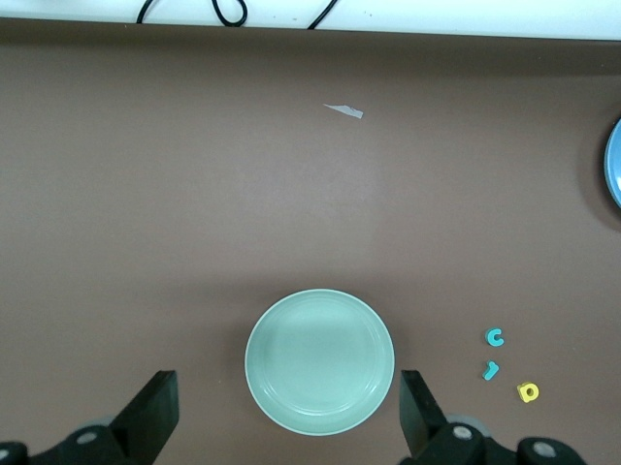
> Give me the side offset to the green plate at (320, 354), measured from the fingertips. A rough figure will do.
right: 20 mm
> how far ahead along the gripper direction is the green plate
A rough figure will do.
around 343 mm
